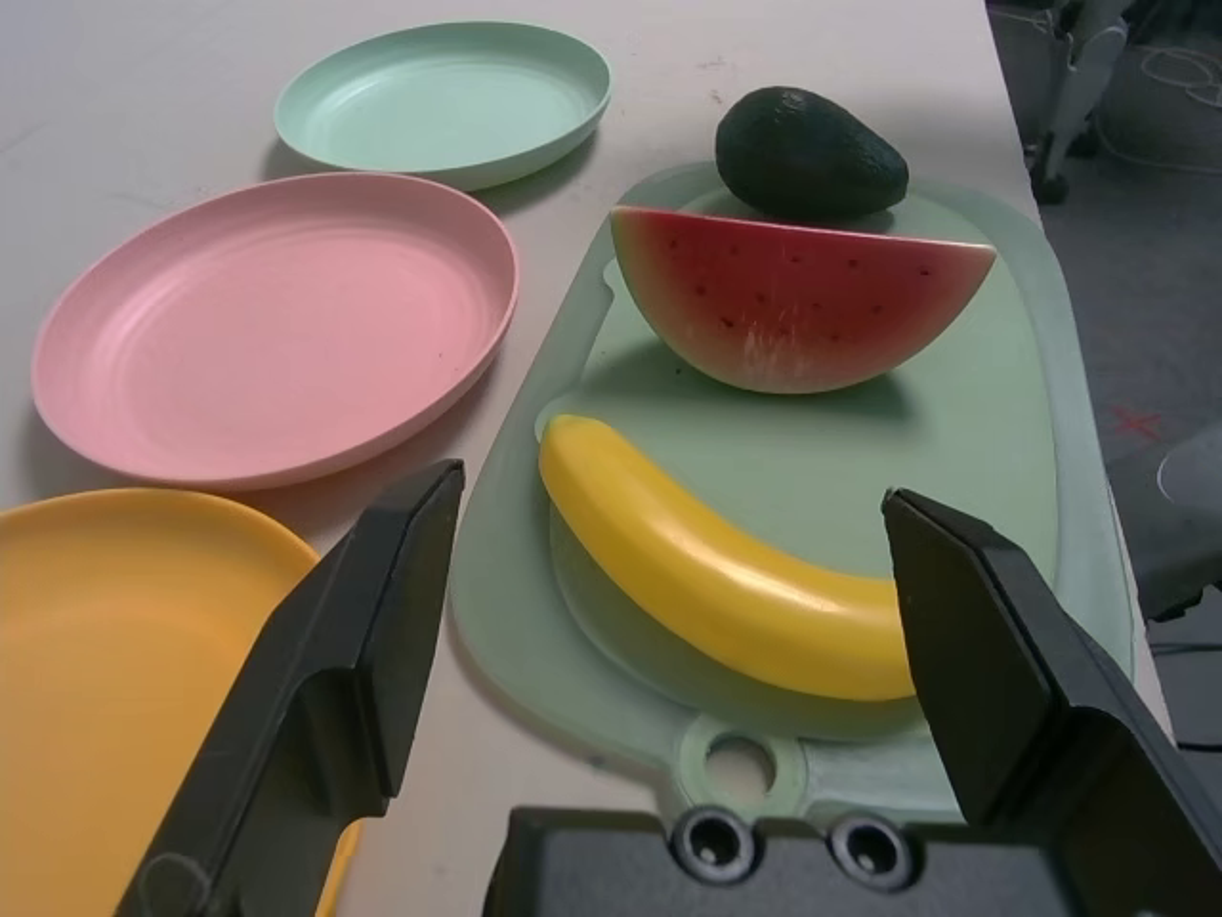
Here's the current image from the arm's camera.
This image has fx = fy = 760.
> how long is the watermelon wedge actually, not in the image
Measured along its longest side, the watermelon wedge is about 5 inches.
